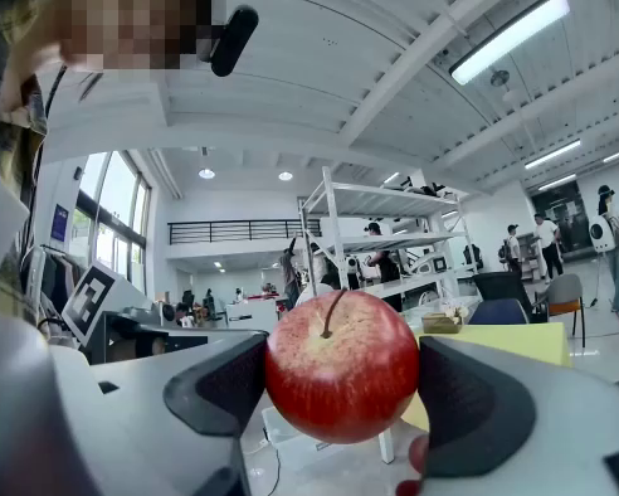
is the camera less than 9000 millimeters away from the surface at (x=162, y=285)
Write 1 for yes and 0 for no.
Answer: 1
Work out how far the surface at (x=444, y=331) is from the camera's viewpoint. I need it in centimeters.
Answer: 83.5 centimeters
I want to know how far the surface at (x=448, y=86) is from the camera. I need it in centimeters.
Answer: 130.8 centimeters
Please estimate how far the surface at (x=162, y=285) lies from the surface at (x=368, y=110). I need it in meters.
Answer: 7.683 meters
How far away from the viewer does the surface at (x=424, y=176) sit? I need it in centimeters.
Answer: 269.2 centimeters
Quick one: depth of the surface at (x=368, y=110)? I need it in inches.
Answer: 63.2 inches
